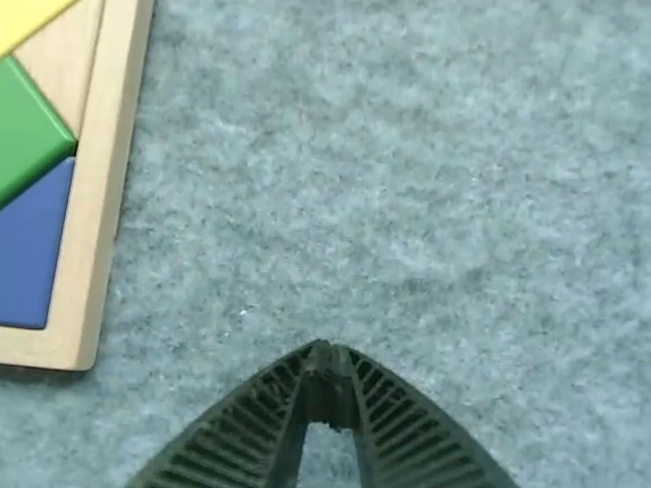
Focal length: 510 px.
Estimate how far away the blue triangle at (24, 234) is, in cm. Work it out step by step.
Physical size ≈ 3.9 cm
Endpoints: (8, 326), (33, 184)
Size in the image = sqrt((33 - 8)^2 + (326 - 184)^2) = 144 px
Depth = focal length * physical size / size in the image = 510 * 3.9 / 144 = 13.8 cm
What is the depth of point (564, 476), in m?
0.130
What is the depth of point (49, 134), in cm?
14.1
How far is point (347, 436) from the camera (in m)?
0.134
